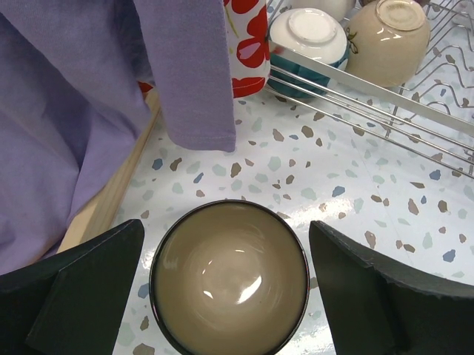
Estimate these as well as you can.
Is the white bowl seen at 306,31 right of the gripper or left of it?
Hmm, right.

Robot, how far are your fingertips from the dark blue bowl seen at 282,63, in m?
About 0.257 m straight-line.

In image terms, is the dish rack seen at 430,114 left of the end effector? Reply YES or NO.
NO

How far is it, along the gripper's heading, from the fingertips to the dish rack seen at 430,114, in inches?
Something like 6.2 in.

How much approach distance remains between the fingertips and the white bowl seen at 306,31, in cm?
Around 26.3 cm forward.

